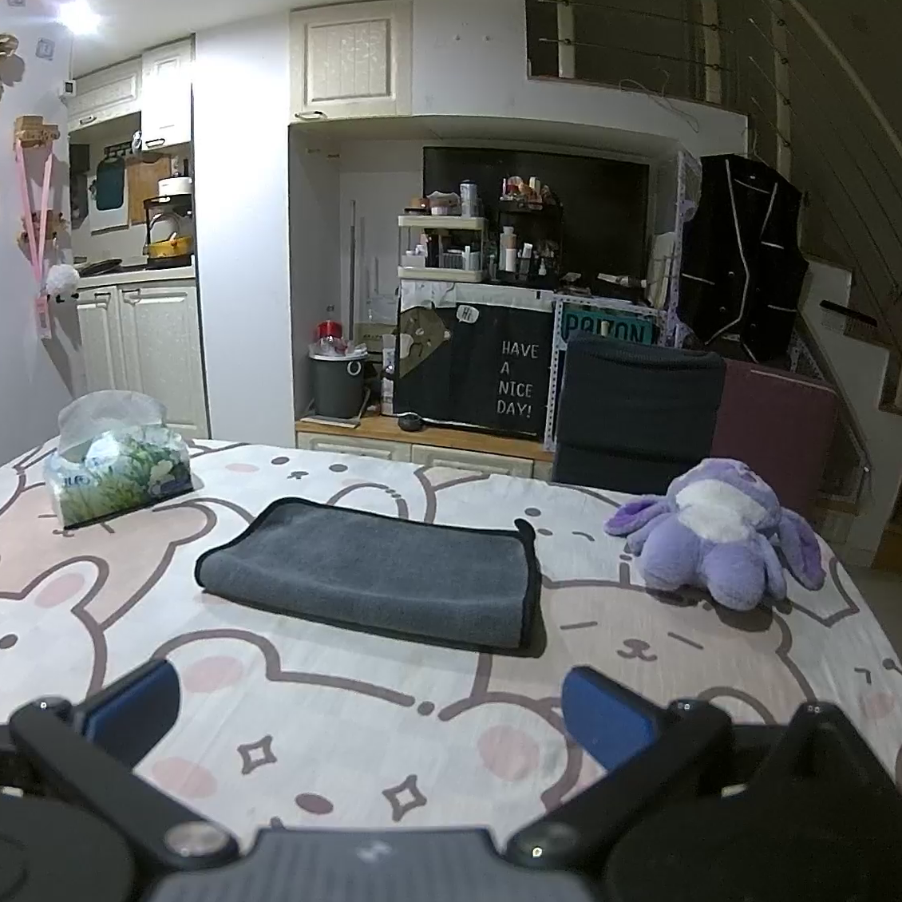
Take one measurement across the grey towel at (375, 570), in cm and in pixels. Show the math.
Physical span ≈ 30.9 cm
Opposite edges: (202, 554), (538, 587)
Span in the image = √((538 - 202)² + (587 - 554)²) = 338 px
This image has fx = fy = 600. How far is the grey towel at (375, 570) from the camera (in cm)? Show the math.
Depth = focal length × physical span / span in the image = 600 × 30.9 / 338 = 54.9 cm
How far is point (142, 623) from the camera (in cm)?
49.3
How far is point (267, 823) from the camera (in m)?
0.324
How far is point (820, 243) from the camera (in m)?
1.469
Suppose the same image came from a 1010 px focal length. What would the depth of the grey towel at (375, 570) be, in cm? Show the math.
Depth = focal length × physical span / span in the image = 1010 × 30.9 / 338 = 92.3 cm
